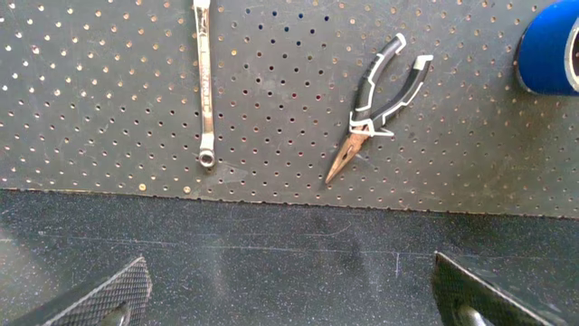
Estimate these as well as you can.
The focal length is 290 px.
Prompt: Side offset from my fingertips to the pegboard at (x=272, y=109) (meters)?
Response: left 0.027 meters

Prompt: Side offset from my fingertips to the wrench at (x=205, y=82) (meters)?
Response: left 0.094 meters

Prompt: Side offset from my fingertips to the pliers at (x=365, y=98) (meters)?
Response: right 0.070 meters

